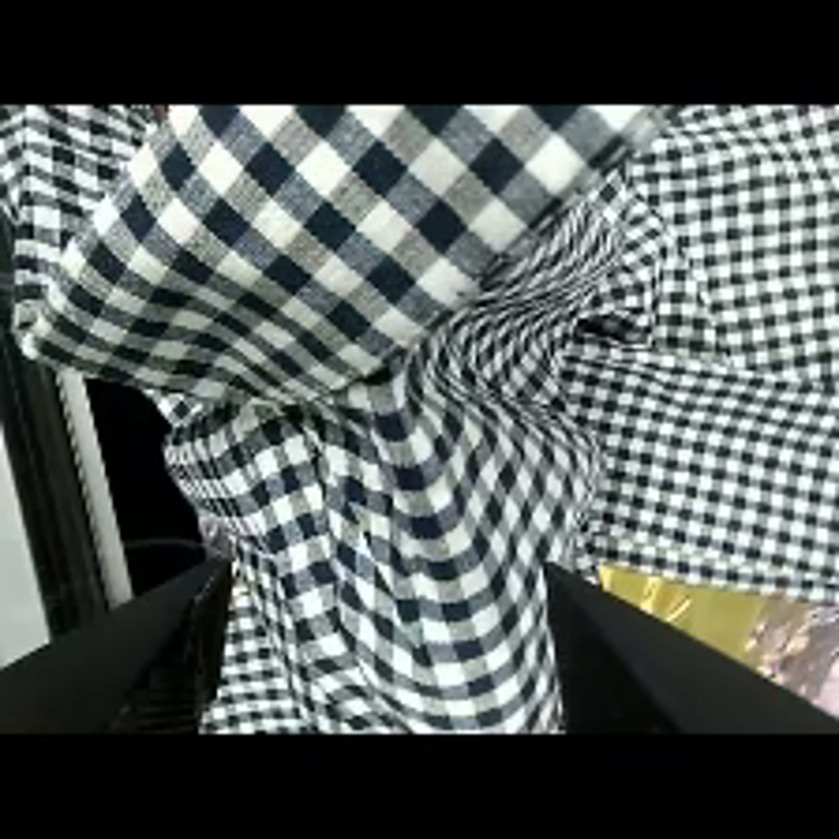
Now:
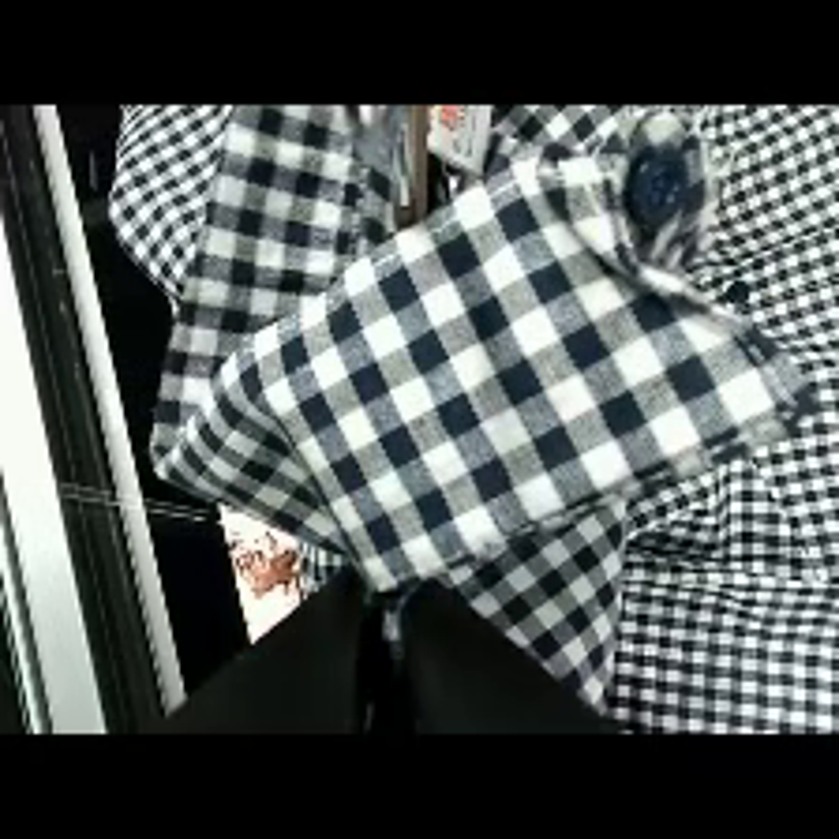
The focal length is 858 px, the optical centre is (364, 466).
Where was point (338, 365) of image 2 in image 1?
moved
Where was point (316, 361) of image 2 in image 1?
moved
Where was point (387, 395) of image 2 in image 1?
moved
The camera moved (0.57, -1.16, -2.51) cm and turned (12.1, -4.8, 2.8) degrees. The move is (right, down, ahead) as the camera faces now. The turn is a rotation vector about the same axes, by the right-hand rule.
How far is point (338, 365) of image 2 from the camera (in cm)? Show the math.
Same point in image 1: it moved, so can't triangulate
Estimated depth ≈ 8.9 cm
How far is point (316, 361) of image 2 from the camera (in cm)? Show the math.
Same point in image 1: it moved, so can't triangulate
Estimated depth ≈ 9.0 cm
